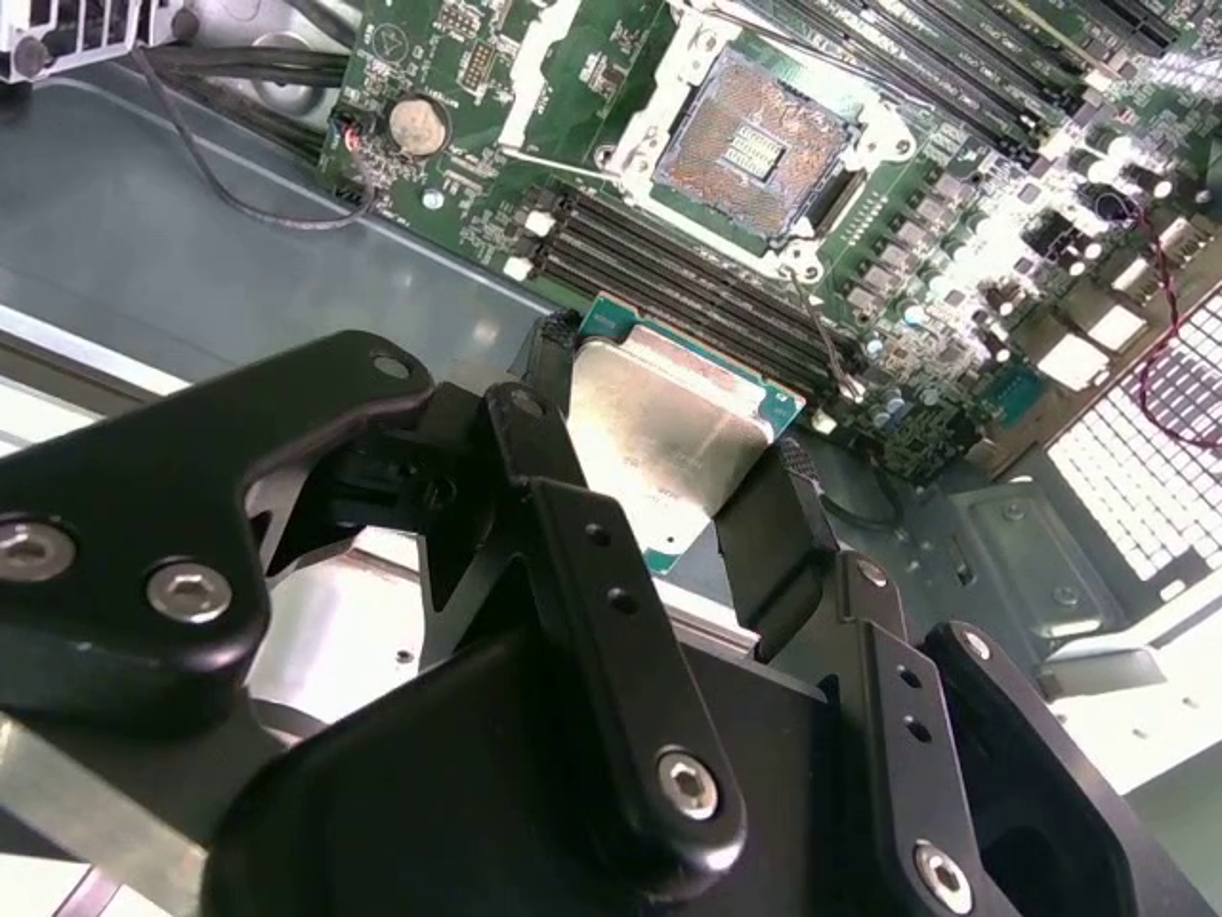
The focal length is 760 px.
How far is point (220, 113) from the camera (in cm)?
29.3
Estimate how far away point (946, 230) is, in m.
0.295
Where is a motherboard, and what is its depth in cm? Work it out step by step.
Location: (898, 205)
Endpoints: (432, 241), (1207, 241)
Size in the image = 1207 - 432 = 775 px
Real size: about 29.6 cm
Depth = focal length * real size / size in the image = 760 * 29.6 / 775 = 29.0 cm
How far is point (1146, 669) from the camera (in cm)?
22.9
